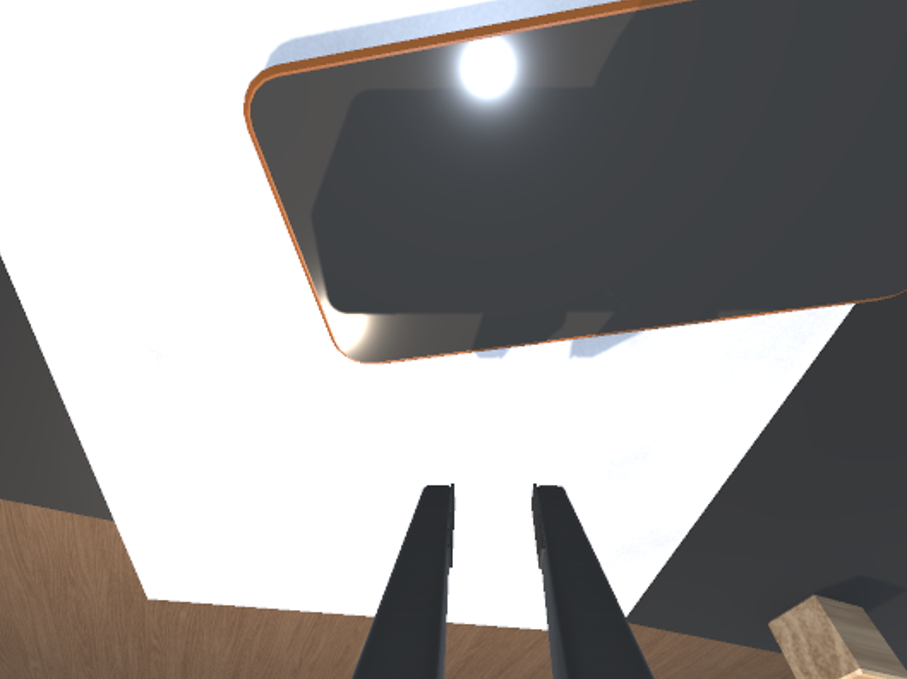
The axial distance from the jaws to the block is 1.2 cm.
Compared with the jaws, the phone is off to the right.
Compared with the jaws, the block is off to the right.
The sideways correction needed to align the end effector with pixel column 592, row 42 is 1.7 cm right.
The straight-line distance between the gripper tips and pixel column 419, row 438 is 4.4 cm.
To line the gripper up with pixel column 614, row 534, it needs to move 5.2 cm right.
